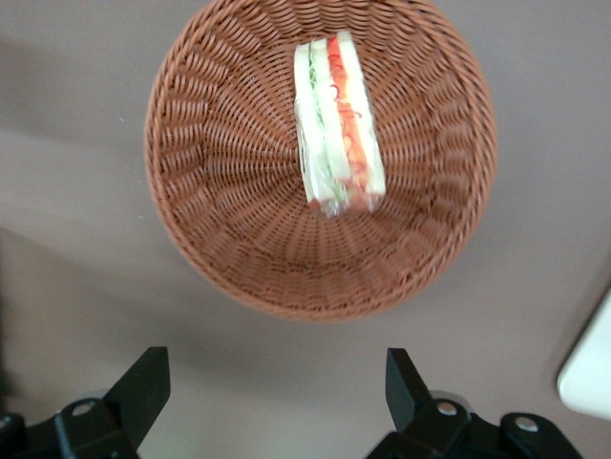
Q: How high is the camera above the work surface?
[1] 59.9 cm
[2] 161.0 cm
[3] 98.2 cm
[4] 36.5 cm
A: 4
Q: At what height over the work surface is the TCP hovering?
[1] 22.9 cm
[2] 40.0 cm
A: 1
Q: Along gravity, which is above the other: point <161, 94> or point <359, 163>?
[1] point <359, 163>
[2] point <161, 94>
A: 1
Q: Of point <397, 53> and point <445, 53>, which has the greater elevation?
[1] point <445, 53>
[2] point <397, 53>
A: 1
